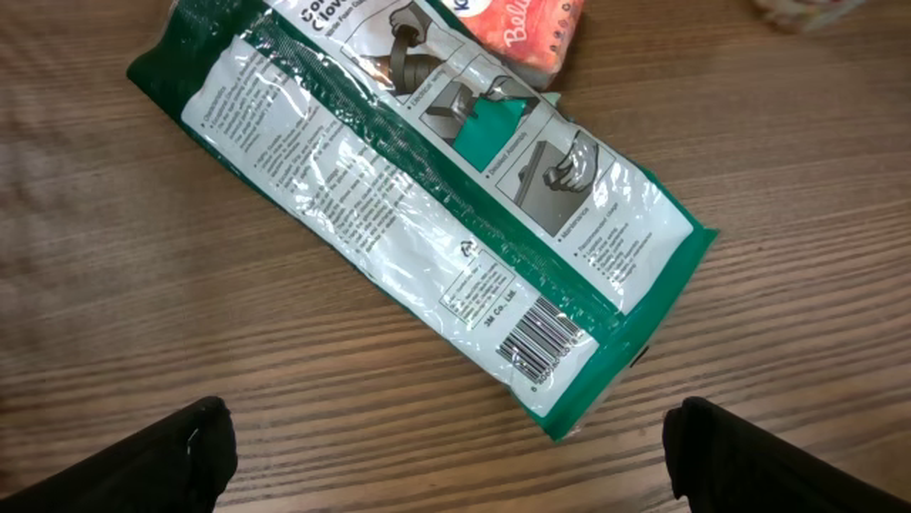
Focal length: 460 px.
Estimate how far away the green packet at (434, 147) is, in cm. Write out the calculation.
Physical size: about 11.9 cm
Opposite edges: (344, 255), (502, 66)
Apparent size = sqrt((502 - 344)^2 + (255 - 66)^2) = 246 px
Depth = focal length * physical size / apparent size = 460 * 11.9 / 246 = 22.3 cm
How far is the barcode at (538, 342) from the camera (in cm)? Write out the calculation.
Physical size: about 3.5 cm
Opposite edges: (518, 368), (563, 313)
Apparent size = sqrt((563 - 518)^2 + (368 - 313)^2) = 71 px
Depth = focal length * physical size / apparent size = 460 * 3.5 / 71 = 22.7 cm
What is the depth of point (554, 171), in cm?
22.1
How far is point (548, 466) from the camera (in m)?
0.262
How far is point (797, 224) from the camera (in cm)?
29.3
